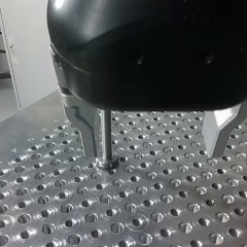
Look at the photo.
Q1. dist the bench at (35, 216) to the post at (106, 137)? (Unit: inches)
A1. Approximately 3.1 in.

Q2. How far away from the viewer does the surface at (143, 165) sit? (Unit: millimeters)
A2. The depth is 265 mm.

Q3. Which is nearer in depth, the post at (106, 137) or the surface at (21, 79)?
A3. I'd say the post at (106, 137).

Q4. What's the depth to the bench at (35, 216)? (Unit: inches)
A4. It's about 8.4 in away.

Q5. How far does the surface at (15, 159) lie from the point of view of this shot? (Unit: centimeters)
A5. Roughly 27.1 cm.

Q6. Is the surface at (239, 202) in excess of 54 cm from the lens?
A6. no

